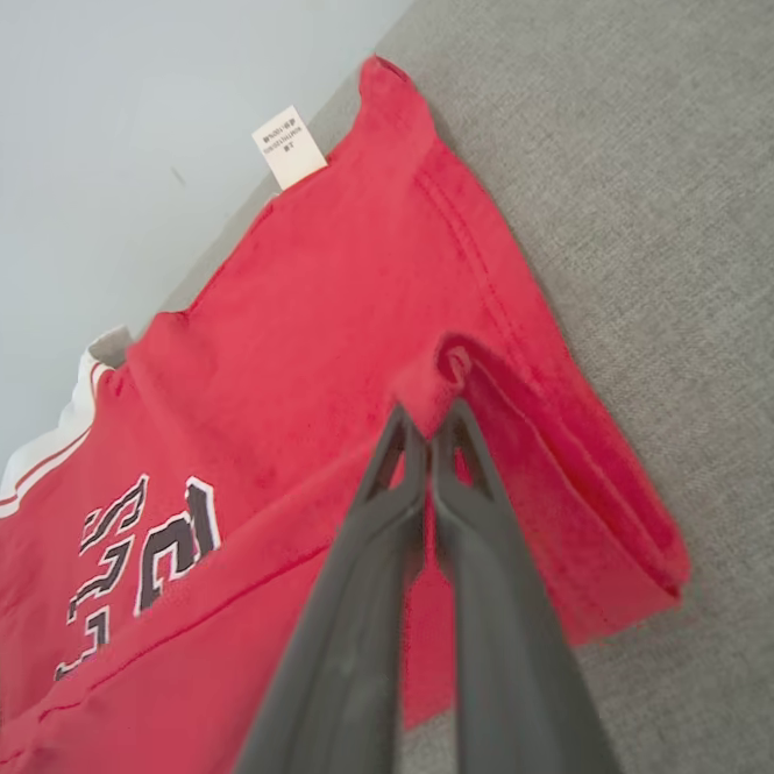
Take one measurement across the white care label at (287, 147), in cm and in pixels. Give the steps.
Actual span ≈ 3.2 cm
Opposite edges: (272, 119), (304, 176)
Apparent span = √((304 − 272)² + (176 − 119)²) = 65 px
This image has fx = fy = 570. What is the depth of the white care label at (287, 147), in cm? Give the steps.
Distance from the camera = focal length × actual span ÷ apparent span = 570 × 3.2 ÷ 65 = 28.1 cm
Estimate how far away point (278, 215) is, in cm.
28.0
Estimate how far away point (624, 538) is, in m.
0.129
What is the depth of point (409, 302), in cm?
20.0
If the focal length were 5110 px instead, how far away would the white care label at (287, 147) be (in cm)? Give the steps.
Distance from the camera = focal length × actual span ÷ apparent span = 5110 × 3.2 ÷ 65 = 251.6 cm
